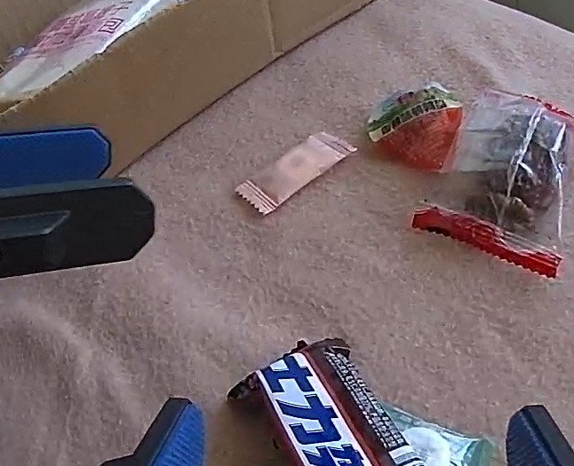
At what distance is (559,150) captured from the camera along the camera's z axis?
0.584ft

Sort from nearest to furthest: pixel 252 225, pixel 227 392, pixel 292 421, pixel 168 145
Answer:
pixel 292 421
pixel 227 392
pixel 252 225
pixel 168 145

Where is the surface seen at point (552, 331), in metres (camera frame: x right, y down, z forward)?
(0.086, 0.032, 0.161)

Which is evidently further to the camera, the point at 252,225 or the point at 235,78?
the point at 235,78

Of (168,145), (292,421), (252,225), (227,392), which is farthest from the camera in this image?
(168,145)

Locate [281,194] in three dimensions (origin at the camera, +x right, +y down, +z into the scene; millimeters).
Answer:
(-2, -15, 215)

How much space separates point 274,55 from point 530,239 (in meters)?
0.163

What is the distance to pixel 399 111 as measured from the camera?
0.718 ft

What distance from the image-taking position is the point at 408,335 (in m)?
0.171

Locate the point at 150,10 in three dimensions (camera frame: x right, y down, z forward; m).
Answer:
(-0.072, -0.114, 0.258)

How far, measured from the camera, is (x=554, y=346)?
158 mm

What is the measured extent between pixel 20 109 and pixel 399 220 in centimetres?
15.0

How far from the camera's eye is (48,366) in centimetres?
18.2

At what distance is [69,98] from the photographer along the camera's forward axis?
20.0cm

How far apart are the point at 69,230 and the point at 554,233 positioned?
162 mm

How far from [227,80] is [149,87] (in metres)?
0.047

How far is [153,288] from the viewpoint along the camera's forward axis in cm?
19.7

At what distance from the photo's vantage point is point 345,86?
25.5 cm

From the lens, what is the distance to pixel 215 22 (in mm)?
234

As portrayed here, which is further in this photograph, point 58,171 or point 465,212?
point 465,212

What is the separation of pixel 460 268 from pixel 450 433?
0.200 ft

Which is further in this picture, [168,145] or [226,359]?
[168,145]

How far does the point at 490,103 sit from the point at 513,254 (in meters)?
0.063
